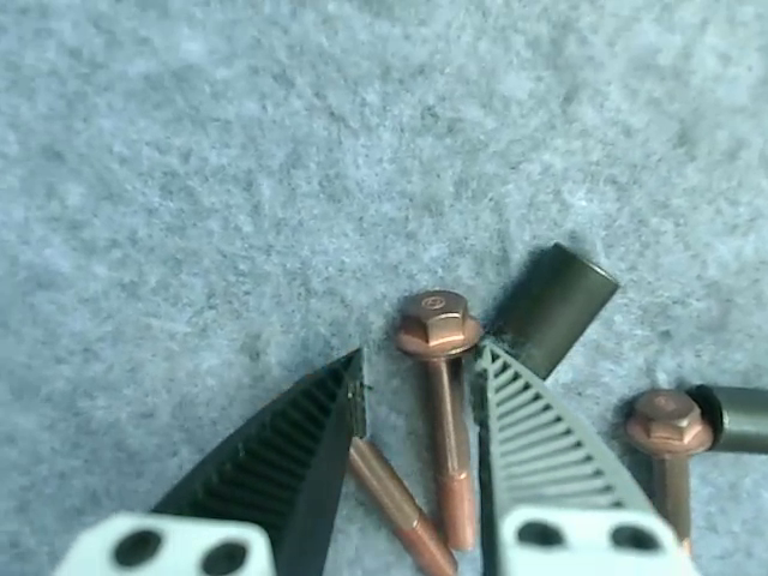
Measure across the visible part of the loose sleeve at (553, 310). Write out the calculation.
True size: about 2.0 cm
Edges: (516, 281), (583, 333)
Size in the image = sqrt((583 - 516)^2 + (333 - 281)^2) = 85 px
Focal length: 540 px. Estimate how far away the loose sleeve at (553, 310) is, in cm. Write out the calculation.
Depth = focal length * true size / size in the image = 540 * 2.0 / 85 = 12.7 cm
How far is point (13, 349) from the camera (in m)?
0.118
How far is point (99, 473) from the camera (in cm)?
12.9
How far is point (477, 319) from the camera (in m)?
0.132
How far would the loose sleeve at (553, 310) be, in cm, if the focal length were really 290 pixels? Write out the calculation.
Depth = focal length * true size / size in the image = 290 * 2.0 / 85 = 6.8 cm
